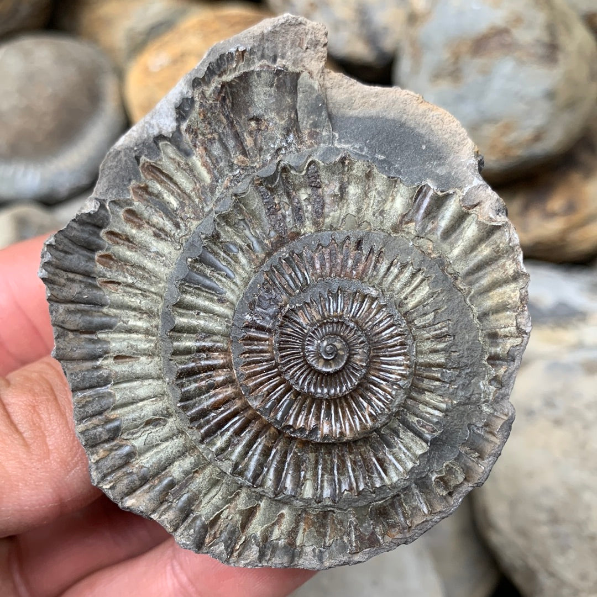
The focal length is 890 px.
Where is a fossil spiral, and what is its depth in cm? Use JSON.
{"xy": [287, 312], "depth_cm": 13.6}
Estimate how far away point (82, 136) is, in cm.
28.0
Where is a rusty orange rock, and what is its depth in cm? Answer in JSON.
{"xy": [182, 52], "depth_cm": 23.9}
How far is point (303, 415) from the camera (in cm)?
13.7
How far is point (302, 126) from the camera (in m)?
0.145
